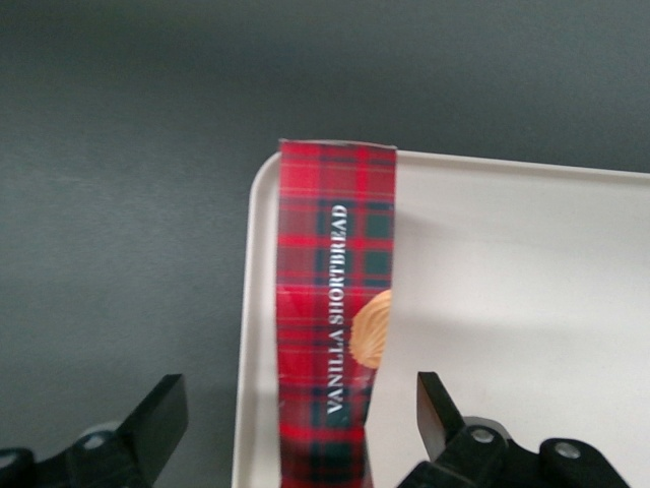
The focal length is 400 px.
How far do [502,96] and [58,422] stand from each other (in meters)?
0.33

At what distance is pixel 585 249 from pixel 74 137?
316 mm

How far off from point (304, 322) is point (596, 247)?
0.22 meters

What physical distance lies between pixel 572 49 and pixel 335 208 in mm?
236

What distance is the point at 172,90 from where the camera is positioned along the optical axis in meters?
0.23

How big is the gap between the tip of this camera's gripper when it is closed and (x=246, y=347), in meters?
0.07

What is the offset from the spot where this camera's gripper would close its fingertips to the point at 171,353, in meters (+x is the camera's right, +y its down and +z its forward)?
(-0.077, 0.007, 0.060)

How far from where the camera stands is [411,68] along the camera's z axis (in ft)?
0.80

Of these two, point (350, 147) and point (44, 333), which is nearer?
point (350, 147)

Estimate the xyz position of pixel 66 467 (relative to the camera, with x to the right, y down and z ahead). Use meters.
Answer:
(-0.065, 0.054, 0.097)

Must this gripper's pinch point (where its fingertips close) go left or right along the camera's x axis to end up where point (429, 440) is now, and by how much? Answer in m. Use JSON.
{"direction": "right", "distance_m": 0.045}

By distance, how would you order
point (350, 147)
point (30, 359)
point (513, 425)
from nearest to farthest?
1. point (350, 147)
2. point (30, 359)
3. point (513, 425)

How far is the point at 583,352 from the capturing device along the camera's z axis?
0.815 feet

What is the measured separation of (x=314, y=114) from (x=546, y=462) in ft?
0.67

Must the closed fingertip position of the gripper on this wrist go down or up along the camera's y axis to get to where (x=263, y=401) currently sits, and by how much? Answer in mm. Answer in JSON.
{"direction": "down", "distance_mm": 36}

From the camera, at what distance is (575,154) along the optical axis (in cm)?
25.4

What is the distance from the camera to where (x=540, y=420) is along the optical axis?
244 millimetres

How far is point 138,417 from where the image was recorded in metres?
0.12

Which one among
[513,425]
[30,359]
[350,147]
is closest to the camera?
[350,147]

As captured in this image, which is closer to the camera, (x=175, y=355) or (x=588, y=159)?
(x=175, y=355)

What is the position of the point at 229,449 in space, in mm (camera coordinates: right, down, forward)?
(-57, 116, 226)

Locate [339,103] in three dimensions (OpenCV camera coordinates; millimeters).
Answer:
(7, -89, 238)

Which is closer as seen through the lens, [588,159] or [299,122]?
[299,122]

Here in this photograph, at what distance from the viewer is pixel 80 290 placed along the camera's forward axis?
21.9 centimetres

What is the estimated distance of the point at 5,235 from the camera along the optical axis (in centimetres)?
21.6

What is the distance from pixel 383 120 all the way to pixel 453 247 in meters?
0.09

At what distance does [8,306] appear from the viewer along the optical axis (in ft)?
0.70
